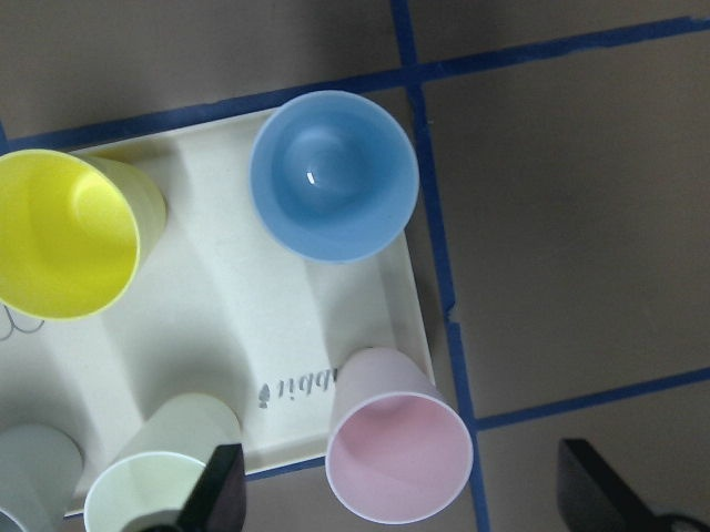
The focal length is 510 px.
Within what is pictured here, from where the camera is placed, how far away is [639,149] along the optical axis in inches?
10.86

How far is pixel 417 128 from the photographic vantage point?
263mm

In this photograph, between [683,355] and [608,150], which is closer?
[608,150]

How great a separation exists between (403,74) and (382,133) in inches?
1.51

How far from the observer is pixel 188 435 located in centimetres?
25.4

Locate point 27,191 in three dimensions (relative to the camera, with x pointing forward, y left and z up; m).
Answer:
(0.221, 0.144, 0.032)

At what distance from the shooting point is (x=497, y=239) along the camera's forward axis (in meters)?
0.28

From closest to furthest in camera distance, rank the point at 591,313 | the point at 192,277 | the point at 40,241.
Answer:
the point at 40,241
the point at 192,277
the point at 591,313

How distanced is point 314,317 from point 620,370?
0.18m

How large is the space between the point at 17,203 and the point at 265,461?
18.5cm

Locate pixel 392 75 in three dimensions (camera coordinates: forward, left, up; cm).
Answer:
(25.5, -1.6, 9.4)

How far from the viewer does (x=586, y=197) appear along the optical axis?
0.28 meters

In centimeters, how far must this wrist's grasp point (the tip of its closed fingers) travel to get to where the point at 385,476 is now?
9.6

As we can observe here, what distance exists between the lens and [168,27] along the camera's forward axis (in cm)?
24.1

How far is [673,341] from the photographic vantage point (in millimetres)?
304

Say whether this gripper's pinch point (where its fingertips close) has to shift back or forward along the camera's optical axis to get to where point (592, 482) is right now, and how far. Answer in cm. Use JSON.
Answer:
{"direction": "back", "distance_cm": 3.8}

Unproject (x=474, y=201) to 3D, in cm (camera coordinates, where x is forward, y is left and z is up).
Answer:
(27.4, -6.1, 3.4)

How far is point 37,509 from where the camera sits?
23.6 cm

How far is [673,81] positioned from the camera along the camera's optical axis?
0.881 ft

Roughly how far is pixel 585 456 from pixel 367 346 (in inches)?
6.41

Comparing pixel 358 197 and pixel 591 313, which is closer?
pixel 358 197

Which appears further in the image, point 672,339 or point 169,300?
point 672,339

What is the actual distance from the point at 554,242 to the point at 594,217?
26mm

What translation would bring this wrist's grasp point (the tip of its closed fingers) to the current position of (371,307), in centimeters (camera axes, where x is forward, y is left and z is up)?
(12.1, 0.6, 3.5)

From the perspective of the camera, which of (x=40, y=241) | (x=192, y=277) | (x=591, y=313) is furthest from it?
(x=591, y=313)

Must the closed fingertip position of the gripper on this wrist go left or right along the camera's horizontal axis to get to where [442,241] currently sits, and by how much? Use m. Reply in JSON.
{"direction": "right", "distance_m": 0.033}

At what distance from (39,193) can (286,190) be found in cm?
11.0
